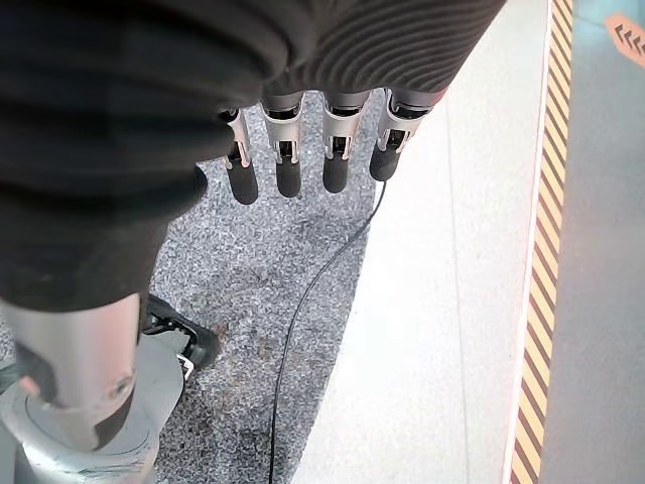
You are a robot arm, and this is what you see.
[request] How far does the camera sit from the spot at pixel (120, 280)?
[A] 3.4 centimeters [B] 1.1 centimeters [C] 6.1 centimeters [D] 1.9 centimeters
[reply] [C] 6.1 centimeters
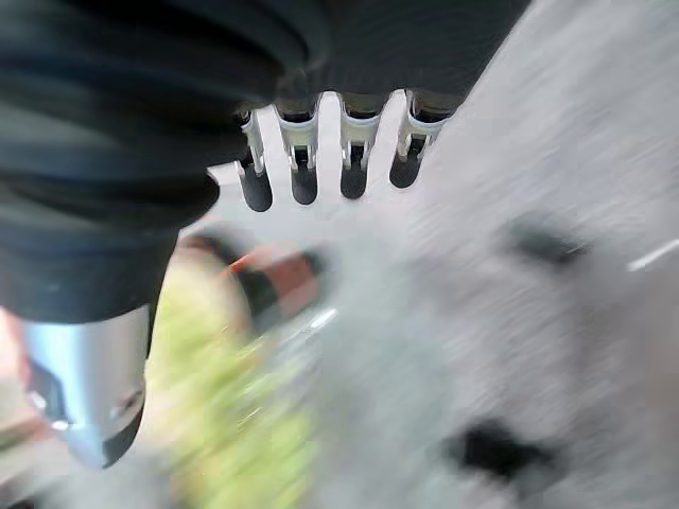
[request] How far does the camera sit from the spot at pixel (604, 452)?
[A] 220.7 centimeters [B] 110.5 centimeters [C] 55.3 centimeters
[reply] [C] 55.3 centimeters
